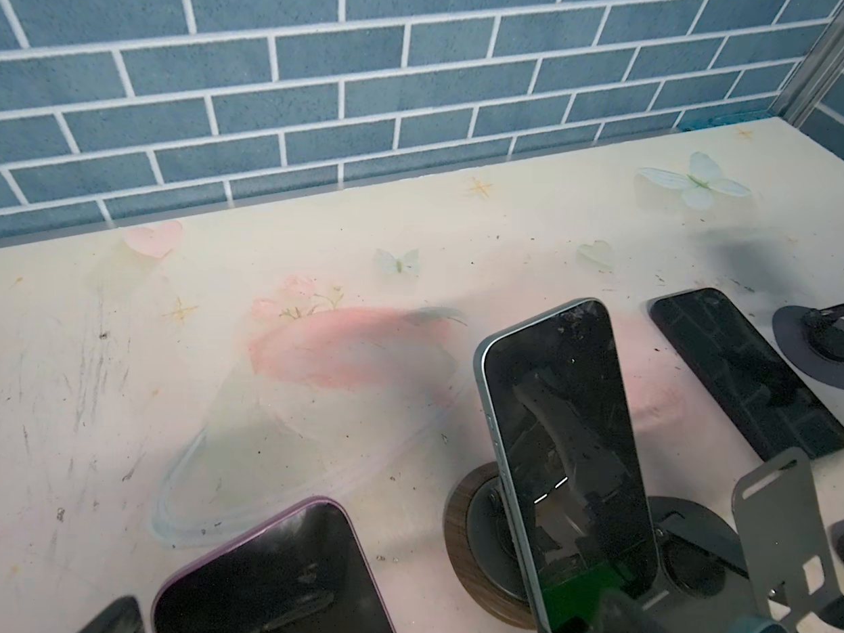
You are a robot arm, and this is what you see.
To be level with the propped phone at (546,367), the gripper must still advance 118 mm.
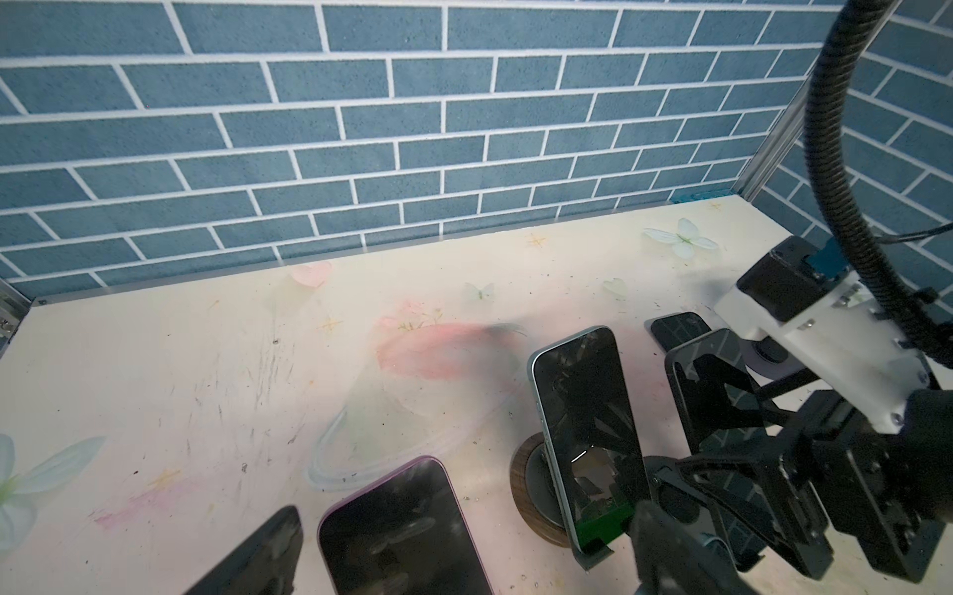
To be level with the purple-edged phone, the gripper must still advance 49 mm.
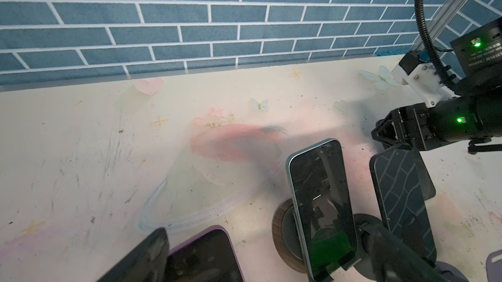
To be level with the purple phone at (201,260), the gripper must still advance 37 mm.
